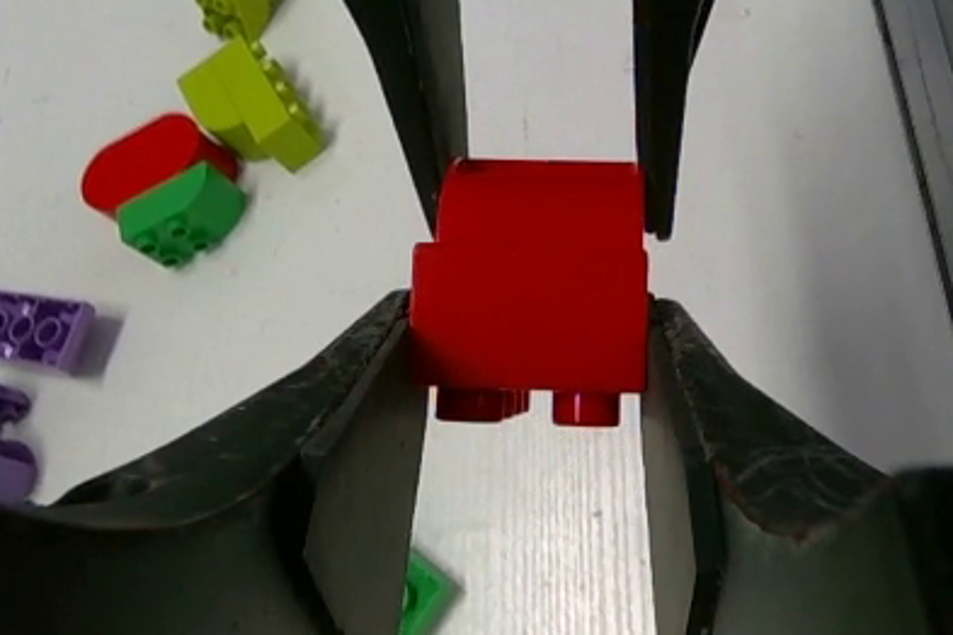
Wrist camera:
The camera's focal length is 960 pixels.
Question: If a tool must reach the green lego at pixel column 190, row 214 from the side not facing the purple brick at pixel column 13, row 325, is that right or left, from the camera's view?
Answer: right

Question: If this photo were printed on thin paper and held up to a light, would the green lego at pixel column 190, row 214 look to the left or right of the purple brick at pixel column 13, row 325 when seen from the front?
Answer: right

